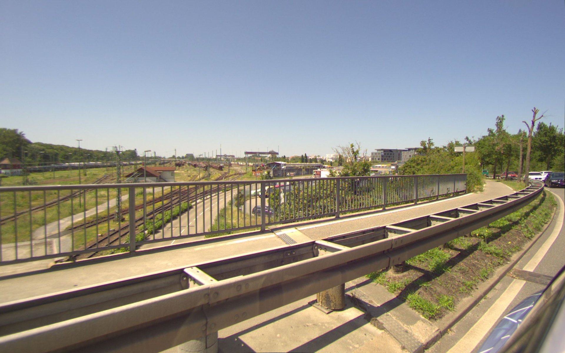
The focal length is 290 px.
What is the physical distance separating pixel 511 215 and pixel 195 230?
36688 millimetres

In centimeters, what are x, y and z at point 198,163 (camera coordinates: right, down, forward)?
(-1857, -216, 6786)

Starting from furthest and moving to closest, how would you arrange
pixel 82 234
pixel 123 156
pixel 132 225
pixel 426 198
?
pixel 123 156, pixel 132 225, pixel 82 234, pixel 426 198

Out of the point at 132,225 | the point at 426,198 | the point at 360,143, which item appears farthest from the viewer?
the point at 132,225

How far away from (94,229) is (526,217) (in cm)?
4561

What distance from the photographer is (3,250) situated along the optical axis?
31.1 meters

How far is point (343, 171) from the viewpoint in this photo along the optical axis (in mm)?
18421

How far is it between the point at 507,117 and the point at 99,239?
62320 mm

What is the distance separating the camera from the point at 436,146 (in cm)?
4750

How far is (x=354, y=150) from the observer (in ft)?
61.1

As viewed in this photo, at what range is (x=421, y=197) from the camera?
10.8 meters

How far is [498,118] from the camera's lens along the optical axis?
4812 centimetres

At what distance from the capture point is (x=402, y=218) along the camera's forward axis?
7.54 meters

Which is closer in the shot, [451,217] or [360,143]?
[451,217]

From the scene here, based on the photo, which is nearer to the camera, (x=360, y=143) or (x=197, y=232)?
(x=360, y=143)

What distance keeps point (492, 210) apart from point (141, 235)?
113 feet

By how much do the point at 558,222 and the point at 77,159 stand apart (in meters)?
64.1

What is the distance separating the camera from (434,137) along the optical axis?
4876 cm

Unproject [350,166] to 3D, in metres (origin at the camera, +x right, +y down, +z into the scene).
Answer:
(4.56, -0.38, 18.48)

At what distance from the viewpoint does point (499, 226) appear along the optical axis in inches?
254

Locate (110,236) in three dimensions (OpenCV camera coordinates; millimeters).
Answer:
(-21192, 7679, 36791)

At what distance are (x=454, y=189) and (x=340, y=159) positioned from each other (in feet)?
22.3

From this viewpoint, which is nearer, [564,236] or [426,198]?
[564,236]
